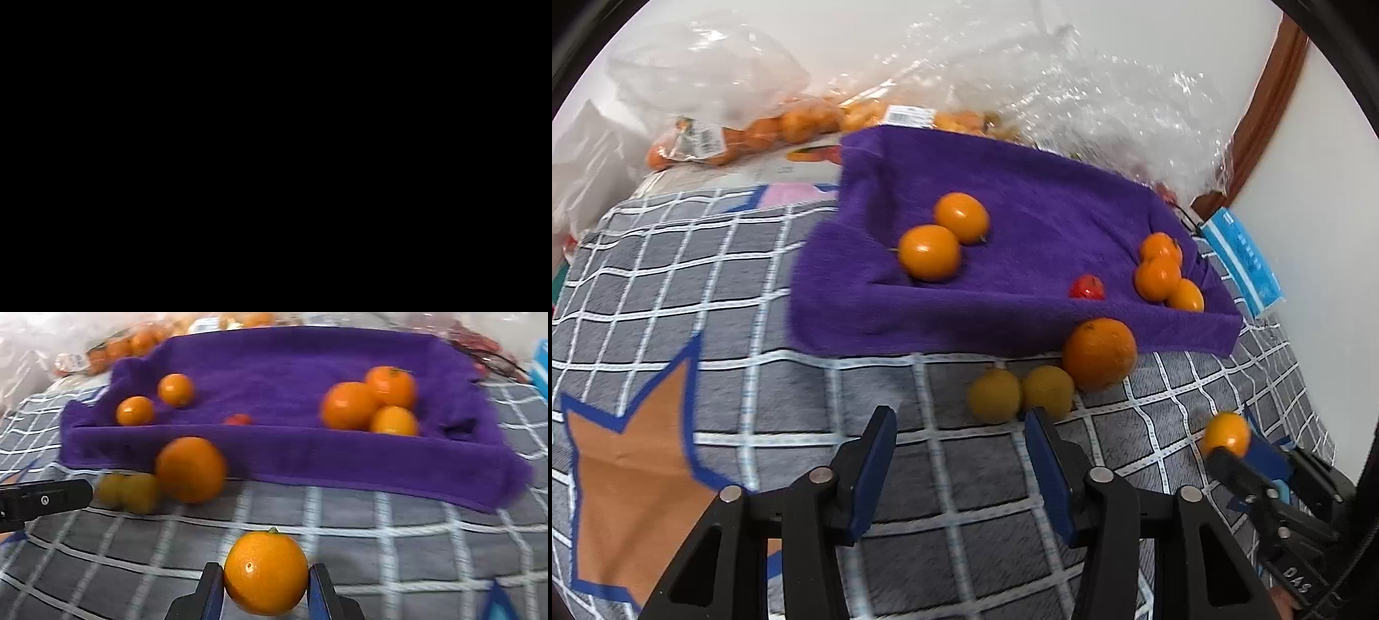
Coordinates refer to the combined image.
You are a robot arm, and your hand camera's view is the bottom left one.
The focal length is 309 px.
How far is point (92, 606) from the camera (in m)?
0.147
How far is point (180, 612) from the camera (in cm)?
8.7
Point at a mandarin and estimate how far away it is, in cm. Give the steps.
Location: (266, 573)
Opposite edges: (223, 572), (308, 572)
Apparent size = 308 - 223 = 85 px
Real size ≈ 3.1 cm
Depth = focal length · real size / apparent size = 309 · 3.1 / 85 = 11.3 cm
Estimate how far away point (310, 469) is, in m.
0.186
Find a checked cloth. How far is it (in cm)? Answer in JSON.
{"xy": [434, 554], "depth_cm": 14.5}
